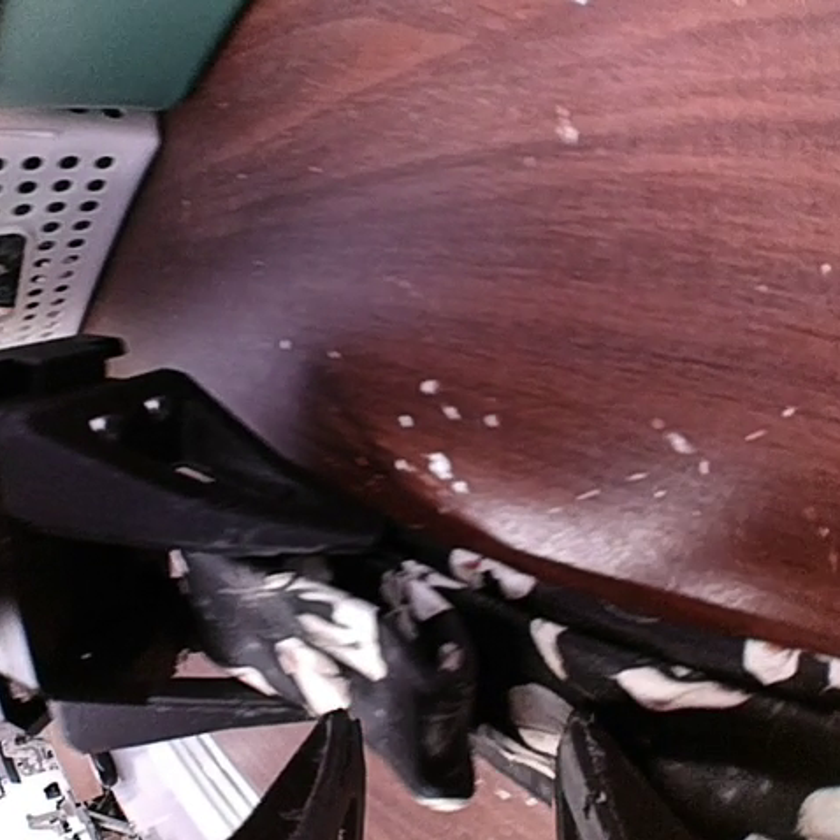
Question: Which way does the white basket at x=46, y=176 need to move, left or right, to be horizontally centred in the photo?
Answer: Right

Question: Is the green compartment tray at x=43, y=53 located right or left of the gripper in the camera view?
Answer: Left

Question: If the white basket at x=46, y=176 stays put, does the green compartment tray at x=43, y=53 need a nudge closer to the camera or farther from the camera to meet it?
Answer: Farther

